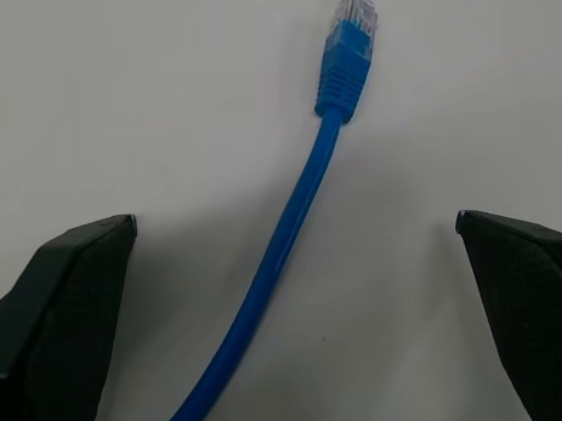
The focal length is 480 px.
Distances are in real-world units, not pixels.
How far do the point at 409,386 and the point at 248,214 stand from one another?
48 mm

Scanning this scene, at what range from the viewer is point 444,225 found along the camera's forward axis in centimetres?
11.4

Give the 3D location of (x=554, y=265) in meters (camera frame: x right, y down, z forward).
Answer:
(0.040, 0.008, 0.073)

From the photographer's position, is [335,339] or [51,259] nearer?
[51,259]

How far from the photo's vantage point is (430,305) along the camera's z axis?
0.348 feet

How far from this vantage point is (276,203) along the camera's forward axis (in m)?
0.109

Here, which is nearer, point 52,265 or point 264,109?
point 52,265

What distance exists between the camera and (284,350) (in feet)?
0.318

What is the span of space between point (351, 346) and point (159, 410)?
3.9cm

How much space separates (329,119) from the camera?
0.376 ft

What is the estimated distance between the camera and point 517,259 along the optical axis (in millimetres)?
83

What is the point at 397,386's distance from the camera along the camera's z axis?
0.099 m

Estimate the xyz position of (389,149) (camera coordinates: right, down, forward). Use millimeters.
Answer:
(27, -15, 120)

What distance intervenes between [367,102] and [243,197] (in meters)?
0.043

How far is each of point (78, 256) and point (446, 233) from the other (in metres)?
0.081

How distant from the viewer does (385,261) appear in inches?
4.26

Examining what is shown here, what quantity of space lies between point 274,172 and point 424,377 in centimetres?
5.4

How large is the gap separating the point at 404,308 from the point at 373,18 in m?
0.078

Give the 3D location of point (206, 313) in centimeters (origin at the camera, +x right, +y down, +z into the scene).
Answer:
(-1.5, 2.1, 9.7)

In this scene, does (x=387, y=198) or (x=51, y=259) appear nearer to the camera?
(x=51, y=259)

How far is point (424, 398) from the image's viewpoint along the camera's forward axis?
0.099 metres
